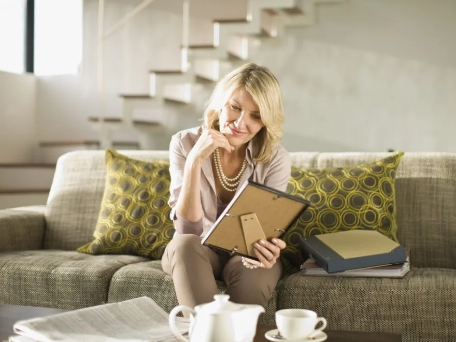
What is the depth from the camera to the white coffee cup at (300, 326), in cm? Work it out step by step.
Edge pixels: (276, 324), (326, 324)
Real size parallel to the image plane ≈ 9.6 cm
Size in the image = 326 - 276 = 50 px
Focal length ≈ 640 px
Depth = focal length × real size / size in the image = 640 × 9.6 / 50 = 122.9 cm
